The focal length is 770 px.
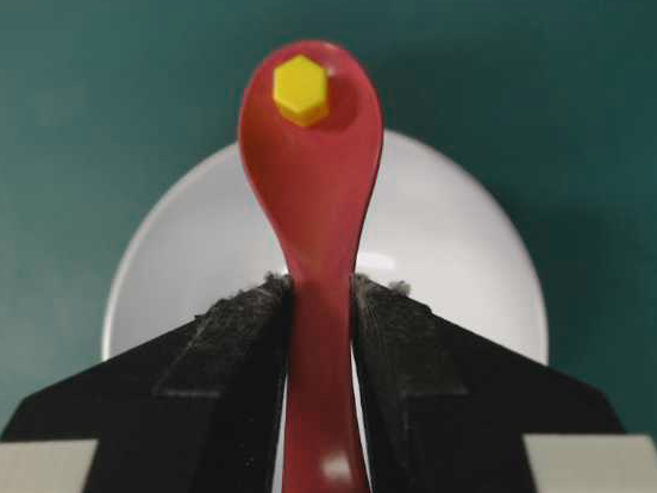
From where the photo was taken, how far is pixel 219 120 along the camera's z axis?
1.156 ft

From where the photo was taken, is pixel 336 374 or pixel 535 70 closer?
pixel 336 374

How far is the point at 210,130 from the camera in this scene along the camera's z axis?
0.352m

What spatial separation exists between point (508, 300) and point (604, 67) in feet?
0.424

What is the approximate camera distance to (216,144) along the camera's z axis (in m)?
0.350

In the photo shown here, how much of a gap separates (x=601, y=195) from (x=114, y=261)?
0.212m

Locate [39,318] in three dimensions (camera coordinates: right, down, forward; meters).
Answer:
(-0.128, 0.032, 0.343)

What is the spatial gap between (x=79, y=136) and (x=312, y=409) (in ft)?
0.821

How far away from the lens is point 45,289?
1.133 feet

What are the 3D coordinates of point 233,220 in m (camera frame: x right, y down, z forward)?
(-0.036, -0.010, 0.299)

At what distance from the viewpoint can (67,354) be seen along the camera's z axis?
0.337m

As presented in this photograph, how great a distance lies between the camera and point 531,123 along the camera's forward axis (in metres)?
0.333

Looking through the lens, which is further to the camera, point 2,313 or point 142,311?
point 2,313

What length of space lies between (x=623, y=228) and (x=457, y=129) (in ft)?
0.264

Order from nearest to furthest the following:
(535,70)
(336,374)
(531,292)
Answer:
1. (336,374)
2. (531,292)
3. (535,70)

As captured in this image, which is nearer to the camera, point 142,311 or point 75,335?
point 142,311

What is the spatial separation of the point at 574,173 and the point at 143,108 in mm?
195

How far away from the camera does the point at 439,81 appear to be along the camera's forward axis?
343 mm

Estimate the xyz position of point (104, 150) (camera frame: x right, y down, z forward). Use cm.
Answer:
(-10.3, -4.4, 35.9)

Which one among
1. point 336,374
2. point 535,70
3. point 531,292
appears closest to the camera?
point 336,374

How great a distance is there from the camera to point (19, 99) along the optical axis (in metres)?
0.372

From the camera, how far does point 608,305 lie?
31.3cm

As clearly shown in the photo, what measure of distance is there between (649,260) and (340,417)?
207 millimetres
